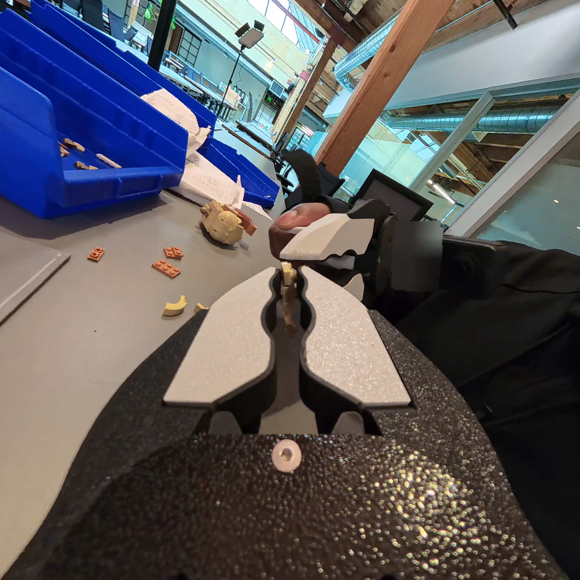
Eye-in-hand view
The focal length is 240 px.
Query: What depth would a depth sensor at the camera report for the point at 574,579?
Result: around 175 mm
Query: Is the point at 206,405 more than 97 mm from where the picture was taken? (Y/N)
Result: N
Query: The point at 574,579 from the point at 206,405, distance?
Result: around 310 mm
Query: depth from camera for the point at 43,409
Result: around 126 mm
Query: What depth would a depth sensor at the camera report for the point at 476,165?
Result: around 4231 mm
